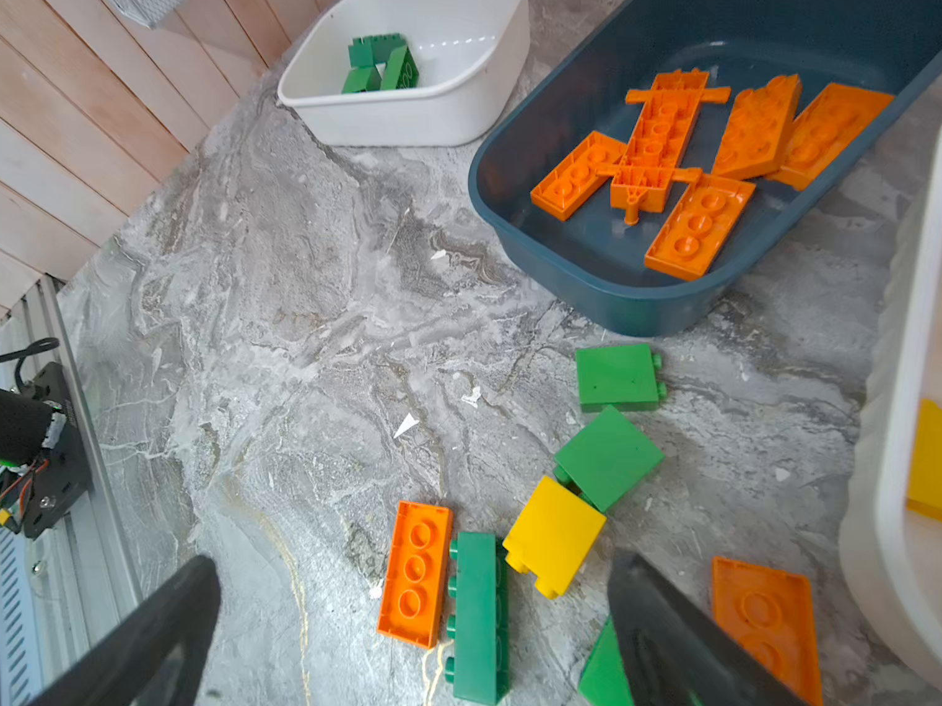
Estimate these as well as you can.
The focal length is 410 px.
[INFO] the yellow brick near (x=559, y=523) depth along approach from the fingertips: 3.0in
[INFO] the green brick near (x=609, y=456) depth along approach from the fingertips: 3.6in
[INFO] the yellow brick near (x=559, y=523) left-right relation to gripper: right
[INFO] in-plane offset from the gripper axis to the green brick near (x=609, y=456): 3.9in right, then 1.9in down
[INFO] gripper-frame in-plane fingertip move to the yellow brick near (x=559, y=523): 2.9in right, then 2.9in down
